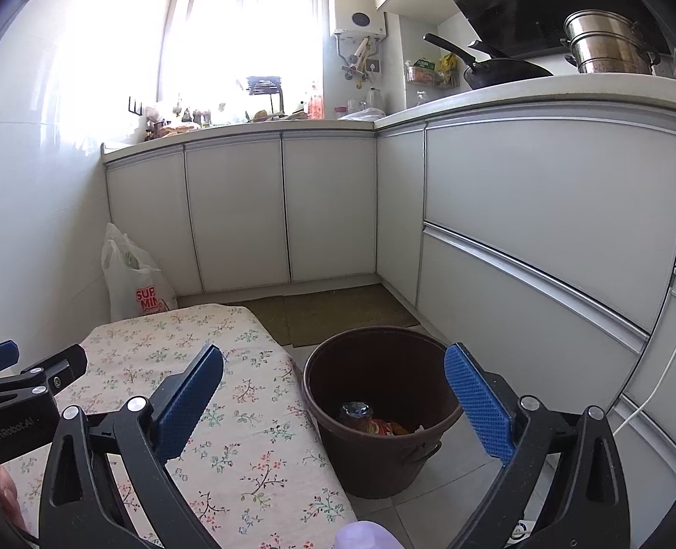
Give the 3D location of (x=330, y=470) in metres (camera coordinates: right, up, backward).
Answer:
(-0.009, -0.241, -0.274)

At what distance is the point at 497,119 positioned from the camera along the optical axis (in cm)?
45.1

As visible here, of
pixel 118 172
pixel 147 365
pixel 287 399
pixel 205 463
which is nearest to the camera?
pixel 205 463

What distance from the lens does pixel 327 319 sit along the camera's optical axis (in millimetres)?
1091

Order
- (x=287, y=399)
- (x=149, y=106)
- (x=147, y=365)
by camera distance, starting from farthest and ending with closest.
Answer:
(x=149, y=106)
(x=147, y=365)
(x=287, y=399)

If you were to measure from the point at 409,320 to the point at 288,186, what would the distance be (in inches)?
28.67

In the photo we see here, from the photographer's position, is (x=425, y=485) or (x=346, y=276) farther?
(x=346, y=276)

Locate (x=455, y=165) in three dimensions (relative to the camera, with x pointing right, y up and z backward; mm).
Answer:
(309, 285, -635)

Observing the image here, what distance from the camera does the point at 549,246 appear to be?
1.287 feet

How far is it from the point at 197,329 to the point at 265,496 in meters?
0.43

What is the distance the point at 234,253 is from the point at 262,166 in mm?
380

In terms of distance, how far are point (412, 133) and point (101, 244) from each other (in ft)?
4.14

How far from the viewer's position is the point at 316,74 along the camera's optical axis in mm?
1380

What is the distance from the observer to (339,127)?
3.316 ft

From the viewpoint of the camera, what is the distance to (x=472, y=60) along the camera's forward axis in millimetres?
552

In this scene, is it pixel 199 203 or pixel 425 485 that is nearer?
pixel 425 485

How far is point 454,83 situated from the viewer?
1148mm

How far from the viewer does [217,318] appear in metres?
0.61

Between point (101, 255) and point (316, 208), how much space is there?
3.085 ft

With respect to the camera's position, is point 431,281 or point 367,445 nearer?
point 367,445

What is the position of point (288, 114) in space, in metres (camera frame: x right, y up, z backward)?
(-0.275, 0.891, -1.318)

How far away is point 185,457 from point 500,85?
2.781 feet

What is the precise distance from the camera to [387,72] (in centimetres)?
136.4
